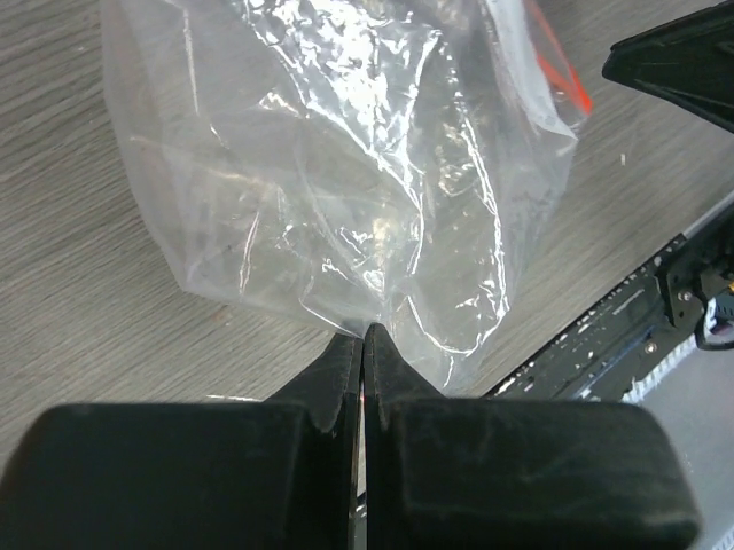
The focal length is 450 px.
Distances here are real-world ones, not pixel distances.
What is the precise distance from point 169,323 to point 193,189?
0.257 feet

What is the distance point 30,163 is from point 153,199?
4.9cm

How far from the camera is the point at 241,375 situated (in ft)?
0.800

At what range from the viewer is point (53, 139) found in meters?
0.184

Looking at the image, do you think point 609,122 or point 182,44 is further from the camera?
point 609,122

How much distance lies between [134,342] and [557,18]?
1.015 feet

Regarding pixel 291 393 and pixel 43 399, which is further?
pixel 43 399

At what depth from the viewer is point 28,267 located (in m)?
0.190

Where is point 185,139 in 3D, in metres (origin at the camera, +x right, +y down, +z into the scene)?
(-0.071, -0.054, 0.174)

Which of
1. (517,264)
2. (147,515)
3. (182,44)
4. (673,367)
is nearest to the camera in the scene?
(147,515)

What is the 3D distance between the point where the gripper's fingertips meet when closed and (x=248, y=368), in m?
0.119

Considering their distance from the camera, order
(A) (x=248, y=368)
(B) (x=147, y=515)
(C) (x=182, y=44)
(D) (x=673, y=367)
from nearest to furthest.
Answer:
(B) (x=147, y=515), (C) (x=182, y=44), (A) (x=248, y=368), (D) (x=673, y=367)

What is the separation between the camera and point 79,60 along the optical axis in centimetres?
18.1

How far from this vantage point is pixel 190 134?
0.568 feet

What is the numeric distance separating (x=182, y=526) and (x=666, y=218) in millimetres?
443

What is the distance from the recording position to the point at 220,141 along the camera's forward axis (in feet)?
0.571

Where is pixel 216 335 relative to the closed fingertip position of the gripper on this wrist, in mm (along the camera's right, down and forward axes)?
(-76, 13, 83)

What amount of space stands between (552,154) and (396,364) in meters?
0.239

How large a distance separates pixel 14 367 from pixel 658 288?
0.461 meters

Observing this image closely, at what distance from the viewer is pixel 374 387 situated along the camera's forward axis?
0.288 feet

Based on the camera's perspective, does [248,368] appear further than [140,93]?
Yes

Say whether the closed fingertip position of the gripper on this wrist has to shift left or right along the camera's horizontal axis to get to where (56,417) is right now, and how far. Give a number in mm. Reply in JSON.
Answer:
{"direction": "left", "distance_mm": 22}

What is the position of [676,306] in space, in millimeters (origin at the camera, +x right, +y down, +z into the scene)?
(277, 26, 400)

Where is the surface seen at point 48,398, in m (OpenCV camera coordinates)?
(-0.147, 0.056, 0.205)

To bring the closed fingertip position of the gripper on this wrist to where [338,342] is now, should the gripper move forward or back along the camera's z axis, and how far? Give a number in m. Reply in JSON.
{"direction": "back", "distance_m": 0.030}

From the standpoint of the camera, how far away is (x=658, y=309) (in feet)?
1.318

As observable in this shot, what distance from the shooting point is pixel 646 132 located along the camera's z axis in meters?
0.341
